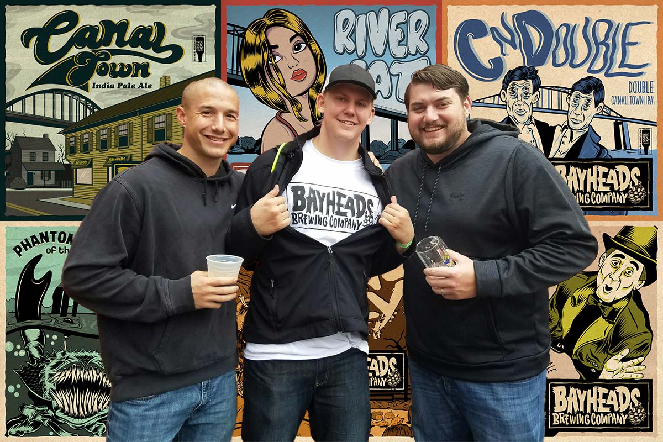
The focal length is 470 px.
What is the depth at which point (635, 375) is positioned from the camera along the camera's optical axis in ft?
11.6

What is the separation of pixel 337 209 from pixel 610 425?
297 centimetres

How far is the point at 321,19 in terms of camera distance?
3508 mm

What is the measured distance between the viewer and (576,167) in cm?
353

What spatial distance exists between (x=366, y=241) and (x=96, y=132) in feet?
8.30

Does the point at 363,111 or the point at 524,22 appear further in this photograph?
the point at 524,22

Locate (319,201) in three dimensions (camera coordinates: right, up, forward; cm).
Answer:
(-6, 9, 222)

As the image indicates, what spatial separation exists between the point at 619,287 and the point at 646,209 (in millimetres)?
624

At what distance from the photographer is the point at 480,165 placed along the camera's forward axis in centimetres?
219

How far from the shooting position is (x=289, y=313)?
2152 millimetres

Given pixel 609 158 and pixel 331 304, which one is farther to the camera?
pixel 609 158

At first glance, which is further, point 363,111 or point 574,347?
point 574,347

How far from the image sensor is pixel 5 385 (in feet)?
11.6

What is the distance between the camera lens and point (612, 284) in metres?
3.53

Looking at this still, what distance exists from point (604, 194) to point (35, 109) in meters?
4.40

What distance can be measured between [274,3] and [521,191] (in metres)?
2.42

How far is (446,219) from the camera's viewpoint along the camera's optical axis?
7.13ft

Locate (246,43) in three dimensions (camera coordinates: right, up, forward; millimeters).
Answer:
(-641, 1335, 3504)

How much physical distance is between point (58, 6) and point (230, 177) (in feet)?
8.07

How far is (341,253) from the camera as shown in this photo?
2197 millimetres

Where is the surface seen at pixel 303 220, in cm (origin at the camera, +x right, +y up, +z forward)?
(-13, 0, 221)
